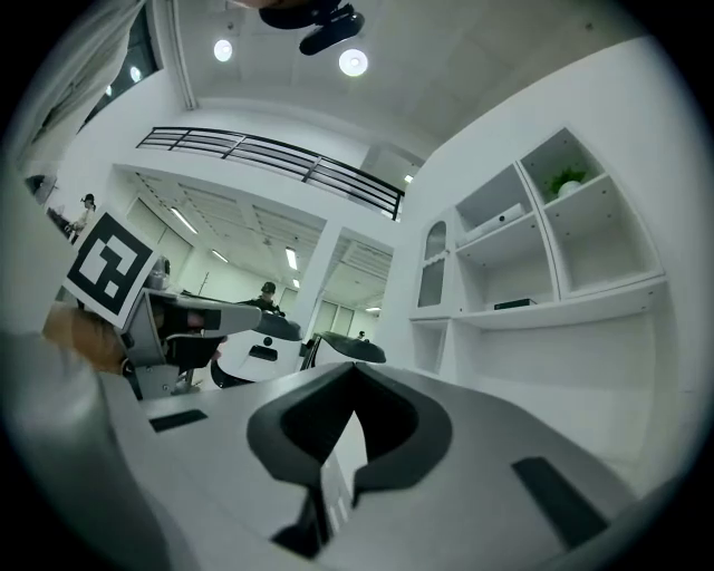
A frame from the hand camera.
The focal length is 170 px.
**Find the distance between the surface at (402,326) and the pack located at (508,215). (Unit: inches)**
44.1 inches.

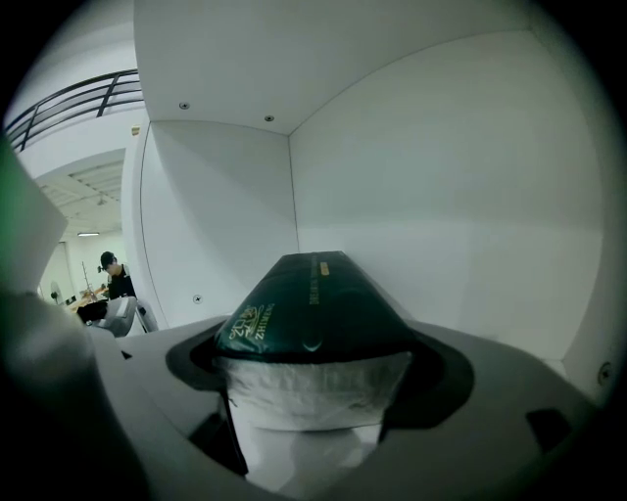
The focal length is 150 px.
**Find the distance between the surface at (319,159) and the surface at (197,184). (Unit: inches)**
6.8 inches.

